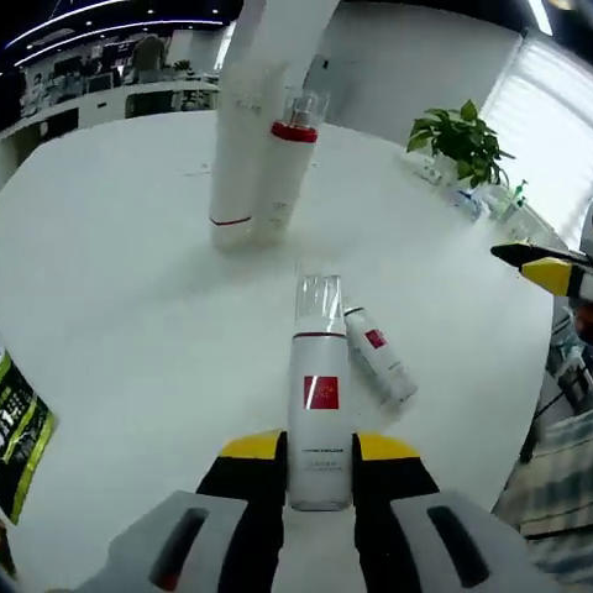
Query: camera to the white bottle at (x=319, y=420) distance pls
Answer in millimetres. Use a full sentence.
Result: The z-distance from the camera to the white bottle at (x=319, y=420) is 100 millimetres.
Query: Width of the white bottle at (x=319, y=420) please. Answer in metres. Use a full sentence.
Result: In reality, the white bottle at (x=319, y=420) is 0.025 metres wide.
